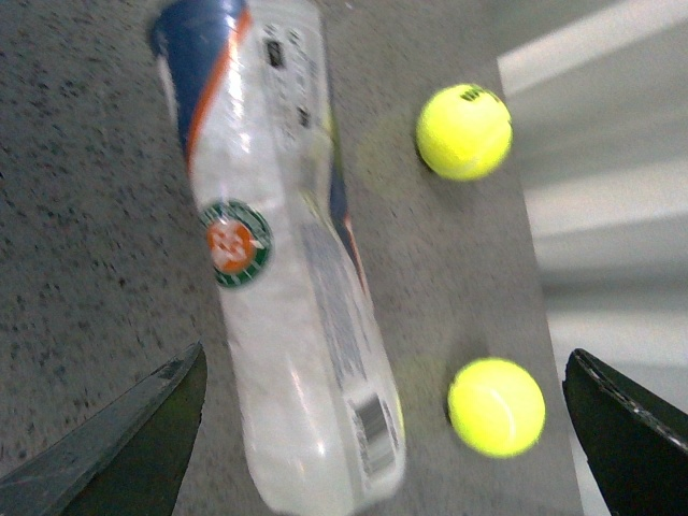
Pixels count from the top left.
### Tell me how far into the scene pixel (353, 221) sits, measured from the camera. [m] Leave out the unit.
0.271

### how far is pixel (44, 191) from pixel (648, 182) in real life
[m] Leave out the unit.
0.462

### Pixel (648, 182) nearer to the lens than pixel (132, 371)?
No.

### Is pixel (283, 90) further away from the camera than pixel (389, 38)?
No.

